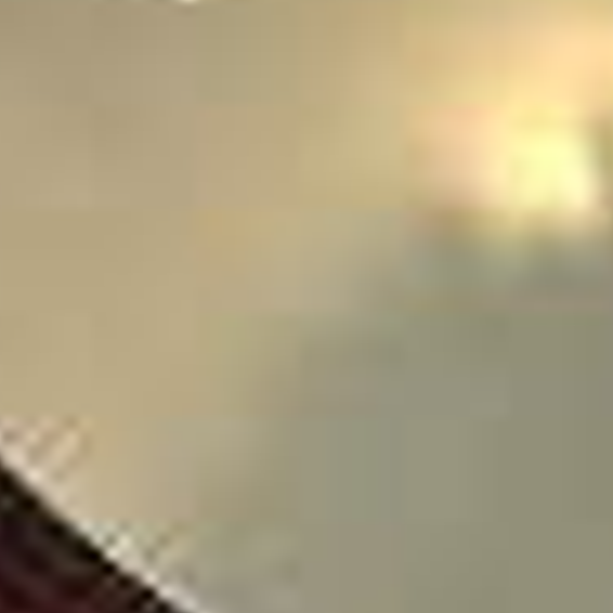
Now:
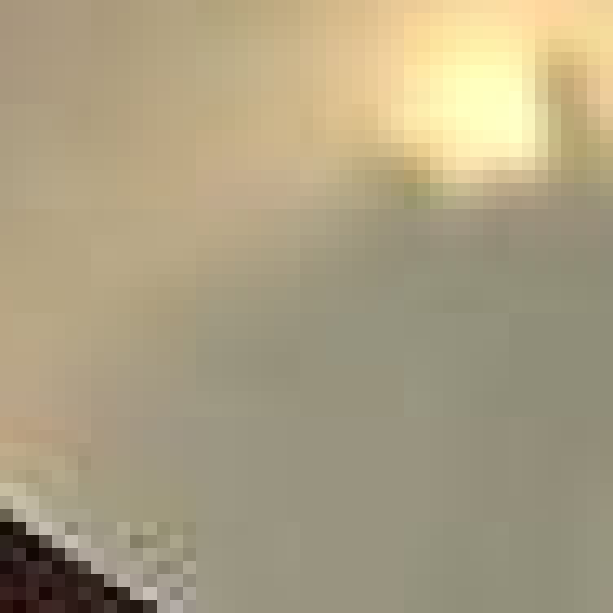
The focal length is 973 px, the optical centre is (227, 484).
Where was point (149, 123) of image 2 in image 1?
[228, 155]
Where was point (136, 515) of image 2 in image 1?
[176, 523]
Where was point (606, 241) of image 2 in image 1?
out of view
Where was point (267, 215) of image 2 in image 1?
[330, 253]
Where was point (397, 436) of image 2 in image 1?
[431, 477]
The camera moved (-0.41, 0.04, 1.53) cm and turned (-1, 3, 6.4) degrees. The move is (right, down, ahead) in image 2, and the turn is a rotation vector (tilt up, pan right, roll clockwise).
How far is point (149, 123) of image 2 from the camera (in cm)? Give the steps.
Match in image 1: (228, 155)
Lens distortion: too large to triangulate
Depth by eye ≈ 28.7 cm
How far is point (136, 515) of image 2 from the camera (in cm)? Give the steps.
Match in image 1: (176, 523)
Lens distortion: small
Corrected for the turn = (176, 523) rotated by (1, -3, -6.4) degrees = (129, 514)
Parallax in x = 129 − 136 = -7 px, too small to triangulate
Depth by eye ≈ 31.1 cm
